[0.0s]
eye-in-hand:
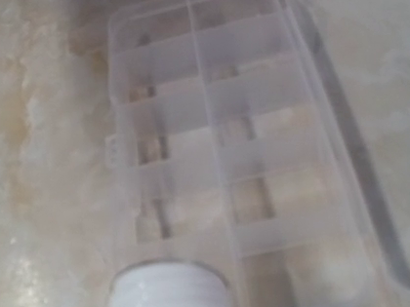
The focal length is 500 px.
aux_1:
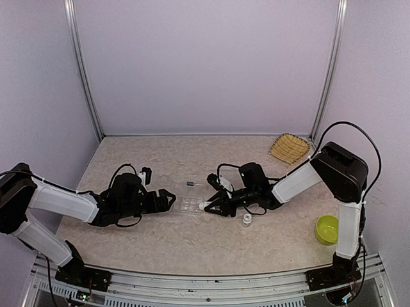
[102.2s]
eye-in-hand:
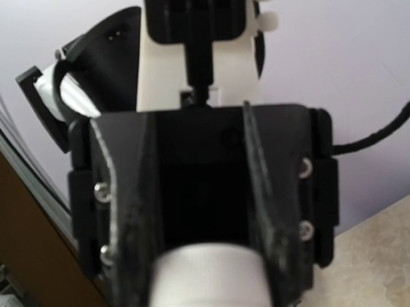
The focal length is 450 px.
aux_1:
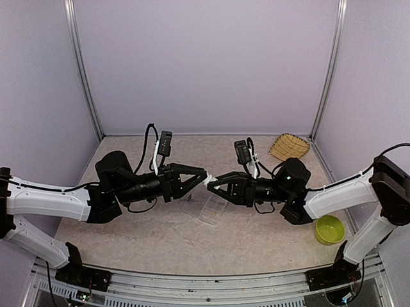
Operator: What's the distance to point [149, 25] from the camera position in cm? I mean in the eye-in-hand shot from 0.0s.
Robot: Approx. 20.9 cm.
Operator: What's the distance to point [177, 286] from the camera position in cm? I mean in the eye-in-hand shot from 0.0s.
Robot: Approx. 9.5 cm.
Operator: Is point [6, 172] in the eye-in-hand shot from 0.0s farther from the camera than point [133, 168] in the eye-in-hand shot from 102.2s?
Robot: Yep.
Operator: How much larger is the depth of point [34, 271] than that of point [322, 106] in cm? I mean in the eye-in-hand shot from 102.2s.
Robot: Approx. 81.5 cm.
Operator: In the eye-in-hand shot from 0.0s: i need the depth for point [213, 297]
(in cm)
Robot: Approx. 9.6 cm.
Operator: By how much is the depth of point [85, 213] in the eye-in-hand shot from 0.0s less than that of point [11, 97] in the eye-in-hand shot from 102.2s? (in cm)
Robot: 57.6 cm.
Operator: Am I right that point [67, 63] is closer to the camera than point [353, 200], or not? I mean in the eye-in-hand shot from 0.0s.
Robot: Nope.
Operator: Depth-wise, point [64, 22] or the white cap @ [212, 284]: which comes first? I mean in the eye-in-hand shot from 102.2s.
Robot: The white cap @ [212, 284].
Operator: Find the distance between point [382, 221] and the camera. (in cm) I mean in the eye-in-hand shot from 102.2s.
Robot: Approx. 63.4 cm.
